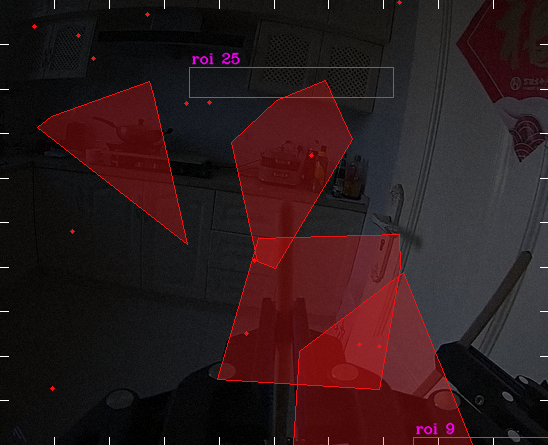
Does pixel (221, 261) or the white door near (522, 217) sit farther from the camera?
pixel (221, 261)
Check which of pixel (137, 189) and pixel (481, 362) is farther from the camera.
pixel (137, 189)
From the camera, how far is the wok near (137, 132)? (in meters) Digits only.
1.8
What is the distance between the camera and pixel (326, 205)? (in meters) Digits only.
1.7
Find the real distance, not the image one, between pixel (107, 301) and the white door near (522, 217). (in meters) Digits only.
1.9
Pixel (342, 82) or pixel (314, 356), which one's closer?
pixel (314, 356)
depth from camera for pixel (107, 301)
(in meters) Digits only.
1.7
